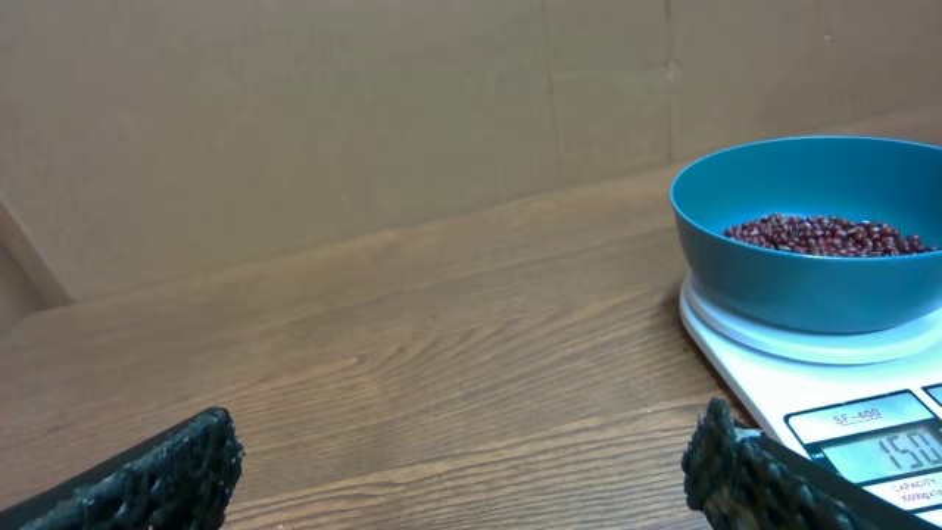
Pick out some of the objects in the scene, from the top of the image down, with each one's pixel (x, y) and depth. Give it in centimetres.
- blue plastic bowl: [898, 183], 31.5 cm
- white digital kitchen scale: [867, 408], 24.6 cm

